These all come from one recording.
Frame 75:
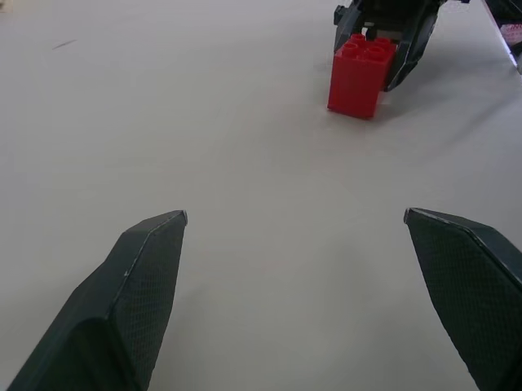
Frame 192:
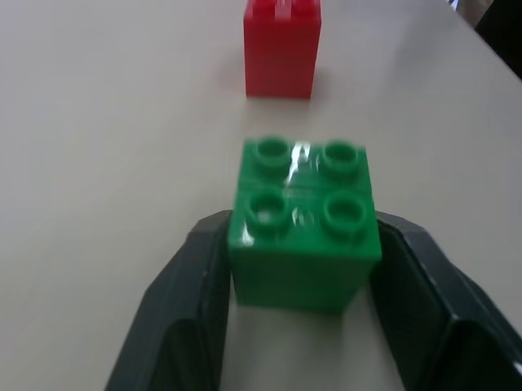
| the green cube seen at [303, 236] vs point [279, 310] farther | Point [279, 310] |
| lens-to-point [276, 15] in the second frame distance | 12.8 cm |
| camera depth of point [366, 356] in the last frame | 8.4 cm |
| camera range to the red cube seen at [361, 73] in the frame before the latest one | 19.7 cm |
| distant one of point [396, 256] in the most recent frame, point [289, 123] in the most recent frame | Point [289, 123] in the most recent frame |
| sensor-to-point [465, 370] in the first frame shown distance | 7.6 cm |
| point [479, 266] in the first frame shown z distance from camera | 6.8 cm |
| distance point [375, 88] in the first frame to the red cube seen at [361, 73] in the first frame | 1.3 cm |
